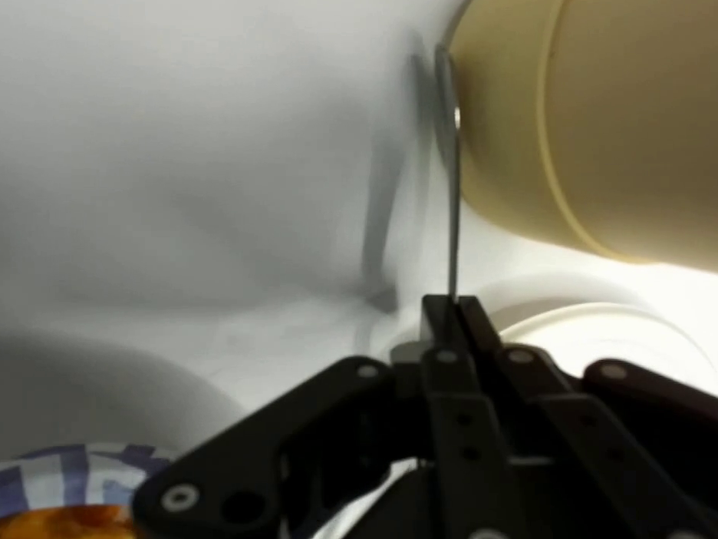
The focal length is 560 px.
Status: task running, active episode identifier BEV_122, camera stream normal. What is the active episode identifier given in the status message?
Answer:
The active episode identifier is BEV_122.
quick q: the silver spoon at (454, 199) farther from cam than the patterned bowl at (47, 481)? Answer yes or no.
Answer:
yes
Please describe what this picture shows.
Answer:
A black robotic gripper holds a thin metal utensil above a white surface, with a large rounded object, a round white item and a patterned dish nearby.
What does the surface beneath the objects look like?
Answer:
The surface is plain and white, with soft shadows cast across it.
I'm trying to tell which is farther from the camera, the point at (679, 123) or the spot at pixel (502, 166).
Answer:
the spot at pixel (502, 166)
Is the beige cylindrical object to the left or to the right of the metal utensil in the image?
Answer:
Right
